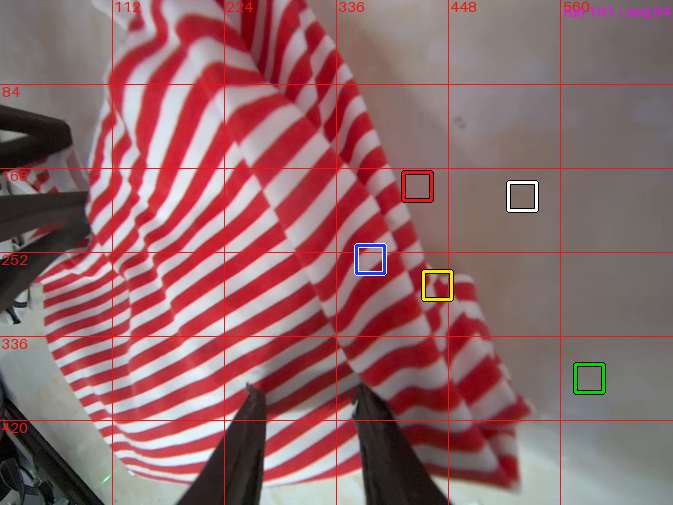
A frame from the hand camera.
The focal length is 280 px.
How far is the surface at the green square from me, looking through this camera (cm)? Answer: 8.3
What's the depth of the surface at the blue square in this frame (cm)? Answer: 7.9
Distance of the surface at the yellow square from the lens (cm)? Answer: 8.5
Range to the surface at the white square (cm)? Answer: 7.8
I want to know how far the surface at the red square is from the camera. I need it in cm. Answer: 8.7
